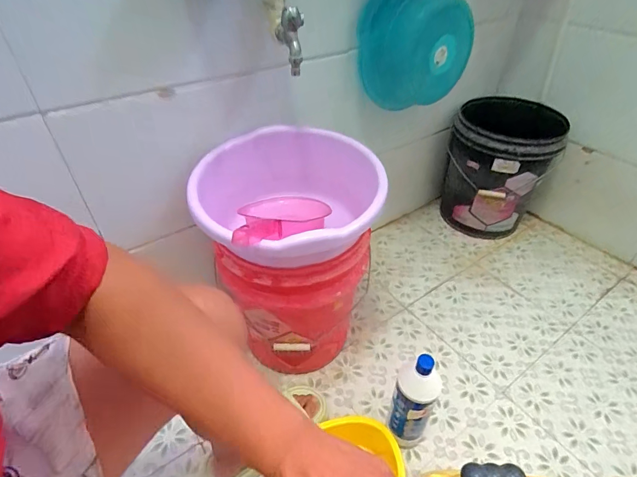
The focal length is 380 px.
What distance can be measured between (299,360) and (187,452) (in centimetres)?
29.1

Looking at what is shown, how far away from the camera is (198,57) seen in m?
0.650

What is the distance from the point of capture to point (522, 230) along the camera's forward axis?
50.68 inches

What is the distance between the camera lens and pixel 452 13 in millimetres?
750

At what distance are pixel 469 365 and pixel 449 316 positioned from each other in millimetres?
147

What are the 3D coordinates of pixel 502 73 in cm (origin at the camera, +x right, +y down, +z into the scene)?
(58.1, -52.4, 118.9)

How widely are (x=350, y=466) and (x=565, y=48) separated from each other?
4.096 feet

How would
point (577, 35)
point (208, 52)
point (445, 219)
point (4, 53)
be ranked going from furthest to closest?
point (445, 219), point (577, 35), point (208, 52), point (4, 53)

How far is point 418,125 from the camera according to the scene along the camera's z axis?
113.7 centimetres

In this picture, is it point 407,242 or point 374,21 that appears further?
point 407,242

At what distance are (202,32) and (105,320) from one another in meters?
0.456

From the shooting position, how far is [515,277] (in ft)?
3.702

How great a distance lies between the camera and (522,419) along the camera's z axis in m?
0.819

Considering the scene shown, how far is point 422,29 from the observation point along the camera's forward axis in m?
0.765

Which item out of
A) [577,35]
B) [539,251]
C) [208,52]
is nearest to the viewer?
[208,52]

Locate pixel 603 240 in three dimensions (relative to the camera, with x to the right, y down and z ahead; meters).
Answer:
(0.927, 0.008, 1.222)

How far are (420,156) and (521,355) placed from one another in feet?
2.128

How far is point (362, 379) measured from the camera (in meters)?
0.887

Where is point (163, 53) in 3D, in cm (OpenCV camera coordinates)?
(-27.6, -33.0, 67.1)

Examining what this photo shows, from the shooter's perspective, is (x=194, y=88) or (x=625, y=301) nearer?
(x=194, y=88)

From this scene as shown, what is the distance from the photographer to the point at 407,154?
1.214m

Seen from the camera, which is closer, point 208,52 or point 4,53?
point 4,53

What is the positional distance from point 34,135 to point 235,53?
0.363m
